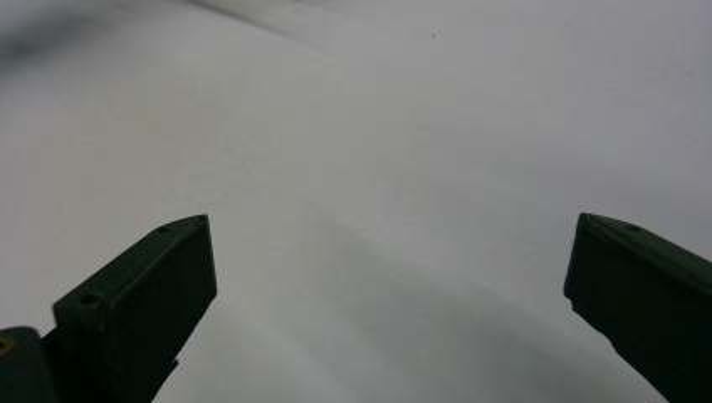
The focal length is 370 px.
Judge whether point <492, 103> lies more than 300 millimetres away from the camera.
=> No
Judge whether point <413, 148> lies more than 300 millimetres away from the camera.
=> No
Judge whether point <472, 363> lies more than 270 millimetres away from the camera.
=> No
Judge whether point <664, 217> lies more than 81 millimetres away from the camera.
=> Yes
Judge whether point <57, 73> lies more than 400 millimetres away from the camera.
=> No
